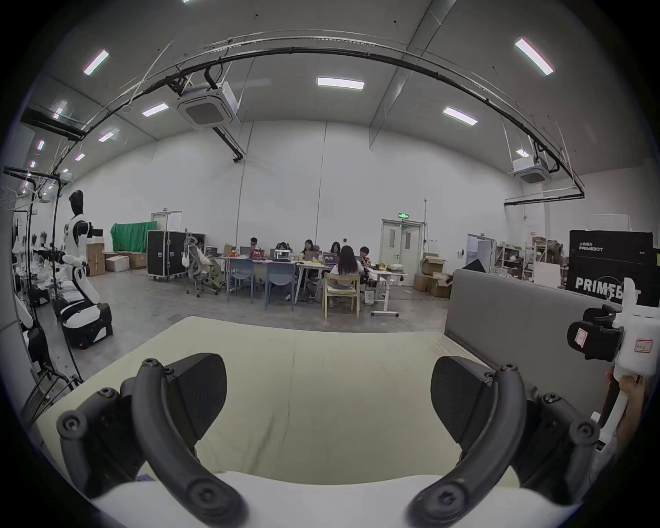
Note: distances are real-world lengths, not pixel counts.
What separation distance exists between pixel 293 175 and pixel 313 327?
5017 mm

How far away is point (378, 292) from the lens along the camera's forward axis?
4.237 meters

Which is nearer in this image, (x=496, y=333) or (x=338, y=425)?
(x=338, y=425)

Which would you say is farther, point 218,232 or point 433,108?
point 218,232

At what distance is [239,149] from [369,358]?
6.743m

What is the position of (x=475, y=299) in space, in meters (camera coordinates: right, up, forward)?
(0.937, -0.227, 1.032)

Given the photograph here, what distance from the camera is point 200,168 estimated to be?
217.45 inches

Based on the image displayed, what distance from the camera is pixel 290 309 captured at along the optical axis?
330.0 centimetres

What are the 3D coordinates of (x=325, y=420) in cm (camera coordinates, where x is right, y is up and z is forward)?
(-1.8, -54.5, 54.3)

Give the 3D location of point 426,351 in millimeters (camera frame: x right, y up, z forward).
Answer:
(599, -543, 1058)

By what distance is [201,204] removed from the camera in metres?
5.665

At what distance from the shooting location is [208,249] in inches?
152.78

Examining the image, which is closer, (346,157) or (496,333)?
(496,333)

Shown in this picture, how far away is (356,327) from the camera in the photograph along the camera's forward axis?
2.742 metres

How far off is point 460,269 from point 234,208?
21.024 feet

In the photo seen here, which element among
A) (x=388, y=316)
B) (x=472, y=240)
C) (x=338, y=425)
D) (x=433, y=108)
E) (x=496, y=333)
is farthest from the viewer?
(x=472, y=240)

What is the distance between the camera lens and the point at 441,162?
609.5 centimetres

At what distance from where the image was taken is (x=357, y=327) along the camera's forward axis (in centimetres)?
271.5

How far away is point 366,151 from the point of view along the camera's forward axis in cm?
589.9

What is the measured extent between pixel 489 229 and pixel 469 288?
319.54 inches

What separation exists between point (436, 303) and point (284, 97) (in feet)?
23.653

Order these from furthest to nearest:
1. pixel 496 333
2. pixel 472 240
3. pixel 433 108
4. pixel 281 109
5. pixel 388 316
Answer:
pixel 472 240 > pixel 281 109 > pixel 433 108 > pixel 388 316 > pixel 496 333

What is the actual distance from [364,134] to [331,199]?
277.4cm
